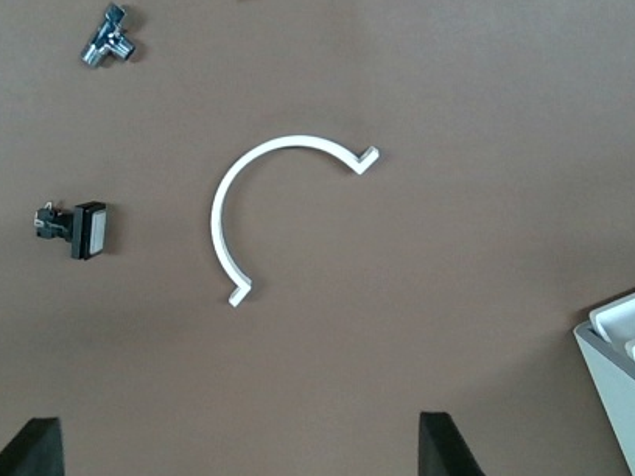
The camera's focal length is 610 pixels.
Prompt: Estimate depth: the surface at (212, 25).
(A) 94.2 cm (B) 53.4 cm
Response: B

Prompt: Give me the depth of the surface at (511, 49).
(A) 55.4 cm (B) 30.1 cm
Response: A

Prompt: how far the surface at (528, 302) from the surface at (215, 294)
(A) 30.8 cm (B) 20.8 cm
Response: A

